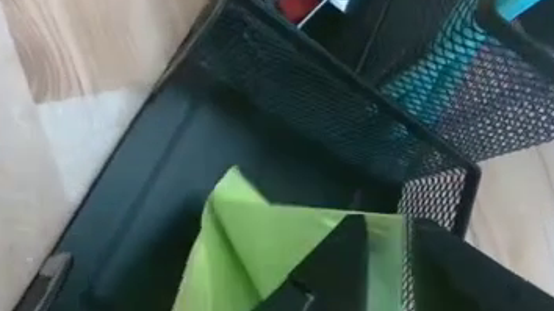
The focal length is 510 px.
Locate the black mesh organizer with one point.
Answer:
(307,99)

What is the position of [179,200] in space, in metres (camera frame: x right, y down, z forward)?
(-0.032, 0.015, 0.174)

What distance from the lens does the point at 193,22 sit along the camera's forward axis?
7.58 inches

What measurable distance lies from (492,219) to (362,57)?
0.113 m

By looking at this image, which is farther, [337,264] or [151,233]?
[151,233]

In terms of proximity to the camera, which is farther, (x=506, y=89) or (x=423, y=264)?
(x=506, y=89)

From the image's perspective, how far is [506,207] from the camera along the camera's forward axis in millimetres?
247

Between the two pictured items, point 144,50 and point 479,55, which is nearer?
point 479,55

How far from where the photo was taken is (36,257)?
0.516 ft

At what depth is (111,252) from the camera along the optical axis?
0.534 feet

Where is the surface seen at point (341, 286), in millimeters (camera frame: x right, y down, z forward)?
(9, 19, 71)

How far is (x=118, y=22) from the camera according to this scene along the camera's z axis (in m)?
0.181

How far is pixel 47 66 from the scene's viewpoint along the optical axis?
169mm

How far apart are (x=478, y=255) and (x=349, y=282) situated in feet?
0.080

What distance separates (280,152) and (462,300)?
127 mm

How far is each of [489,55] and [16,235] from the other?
0.142 metres

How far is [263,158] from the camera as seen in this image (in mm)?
189

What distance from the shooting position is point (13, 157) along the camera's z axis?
16.0 centimetres
